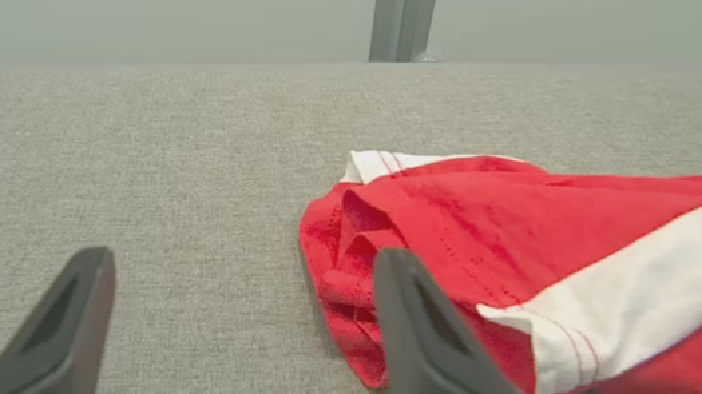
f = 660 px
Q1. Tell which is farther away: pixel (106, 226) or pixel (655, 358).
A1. pixel (106, 226)

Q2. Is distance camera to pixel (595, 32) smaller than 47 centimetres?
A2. no

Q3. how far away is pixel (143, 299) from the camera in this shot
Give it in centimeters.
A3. about 22.2 centimetres

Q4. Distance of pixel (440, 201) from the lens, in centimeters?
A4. about 23.3 centimetres

